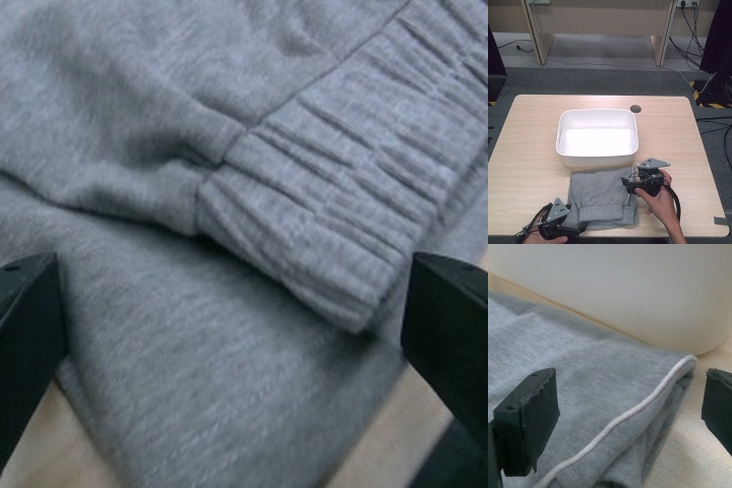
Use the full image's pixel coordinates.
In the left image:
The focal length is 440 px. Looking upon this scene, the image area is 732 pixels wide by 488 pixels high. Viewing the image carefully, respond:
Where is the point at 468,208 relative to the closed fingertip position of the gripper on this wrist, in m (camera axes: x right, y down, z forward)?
(0.065, -0.018, 0.018)

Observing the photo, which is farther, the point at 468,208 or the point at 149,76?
the point at 468,208

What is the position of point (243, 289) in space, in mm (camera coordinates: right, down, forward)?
(0, 10, 98)

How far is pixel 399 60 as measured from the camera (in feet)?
0.398

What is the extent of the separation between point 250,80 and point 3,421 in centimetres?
8.8

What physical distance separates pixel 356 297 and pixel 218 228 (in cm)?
3.1

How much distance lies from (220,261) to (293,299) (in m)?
0.018

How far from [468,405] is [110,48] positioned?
106 millimetres

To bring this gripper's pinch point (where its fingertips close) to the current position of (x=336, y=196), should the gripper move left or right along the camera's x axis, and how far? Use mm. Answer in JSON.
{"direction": "right", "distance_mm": 22}

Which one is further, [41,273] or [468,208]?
[468,208]

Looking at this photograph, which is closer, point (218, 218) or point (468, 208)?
point (218, 218)

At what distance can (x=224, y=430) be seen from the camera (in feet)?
0.271

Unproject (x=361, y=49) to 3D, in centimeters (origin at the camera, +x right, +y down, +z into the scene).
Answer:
(3.0, -5.1, 11.9)

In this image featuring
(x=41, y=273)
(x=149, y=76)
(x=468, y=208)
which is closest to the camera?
(x=41, y=273)

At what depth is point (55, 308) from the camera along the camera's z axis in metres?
0.085

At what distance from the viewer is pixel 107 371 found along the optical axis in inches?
3.33

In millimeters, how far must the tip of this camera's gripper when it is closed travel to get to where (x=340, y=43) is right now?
70

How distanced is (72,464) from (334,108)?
0.327 feet

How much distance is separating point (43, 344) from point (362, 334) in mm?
67

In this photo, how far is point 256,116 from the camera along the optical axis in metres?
0.100

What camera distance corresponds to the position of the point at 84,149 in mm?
100

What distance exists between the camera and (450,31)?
0.424ft

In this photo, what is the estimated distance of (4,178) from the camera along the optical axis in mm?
99

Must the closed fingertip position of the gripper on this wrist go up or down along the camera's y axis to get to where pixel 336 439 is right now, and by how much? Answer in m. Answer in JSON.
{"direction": "down", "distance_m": 0.032}

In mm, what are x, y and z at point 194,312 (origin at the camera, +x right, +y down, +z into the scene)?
(-10, 14, 91)

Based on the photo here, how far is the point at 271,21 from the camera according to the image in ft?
0.431

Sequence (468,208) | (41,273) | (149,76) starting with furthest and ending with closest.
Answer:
(468,208) → (149,76) → (41,273)
